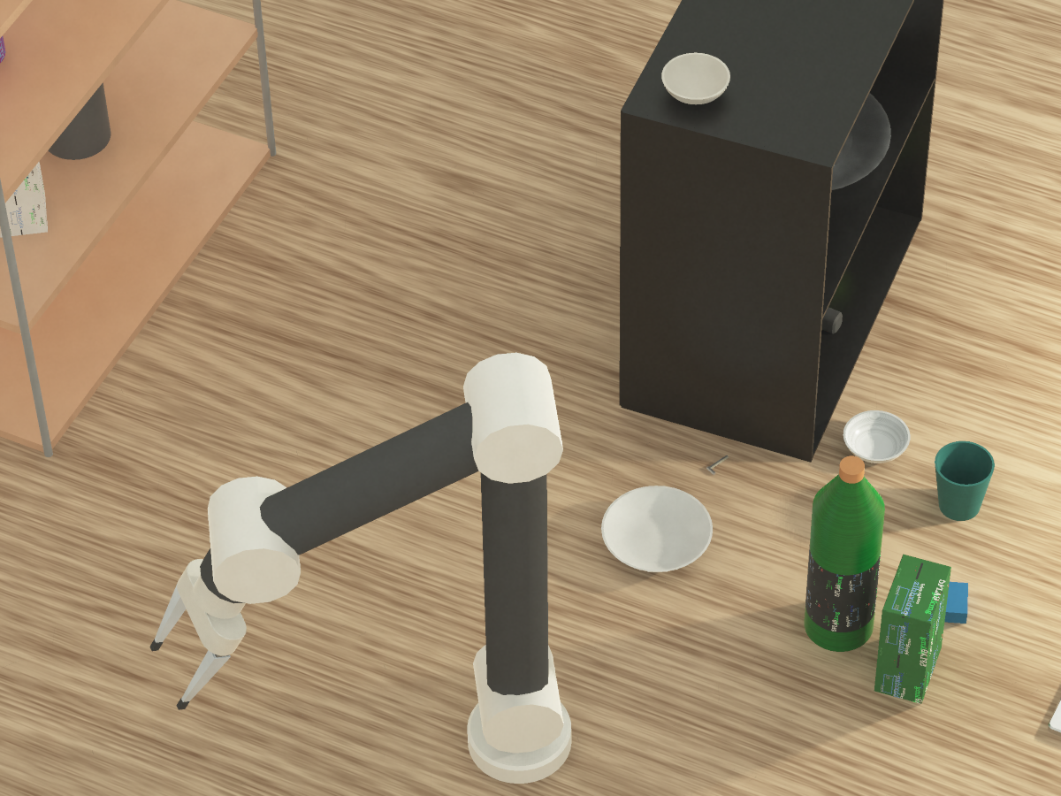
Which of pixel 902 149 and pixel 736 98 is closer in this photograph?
pixel 736 98

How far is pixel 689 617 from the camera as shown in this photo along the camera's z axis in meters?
4.246

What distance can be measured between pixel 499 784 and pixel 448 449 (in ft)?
1.967

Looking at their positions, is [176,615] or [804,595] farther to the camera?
[804,595]

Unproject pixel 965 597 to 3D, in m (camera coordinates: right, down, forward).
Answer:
(0.553, 0.253, 4.233)

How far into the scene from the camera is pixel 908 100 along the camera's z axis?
447.4 cm

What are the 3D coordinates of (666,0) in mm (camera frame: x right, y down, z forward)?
(205, -599, 5027)

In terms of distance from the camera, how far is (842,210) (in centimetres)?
433.9

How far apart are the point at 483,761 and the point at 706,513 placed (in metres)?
0.483

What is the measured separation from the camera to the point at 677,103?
408.6 centimetres

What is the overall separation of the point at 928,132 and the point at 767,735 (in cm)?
94.1

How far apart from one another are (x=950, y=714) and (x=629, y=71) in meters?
1.235

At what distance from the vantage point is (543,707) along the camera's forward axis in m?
3.984

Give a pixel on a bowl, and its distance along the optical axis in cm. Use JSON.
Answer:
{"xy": [876, 436], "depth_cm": 443.8}

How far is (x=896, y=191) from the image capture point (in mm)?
4685

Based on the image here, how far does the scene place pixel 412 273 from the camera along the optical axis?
4.657 metres

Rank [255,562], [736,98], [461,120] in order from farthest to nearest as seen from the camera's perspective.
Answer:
[461,120], [736,98], [255,562]

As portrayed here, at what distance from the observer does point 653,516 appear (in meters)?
4.352
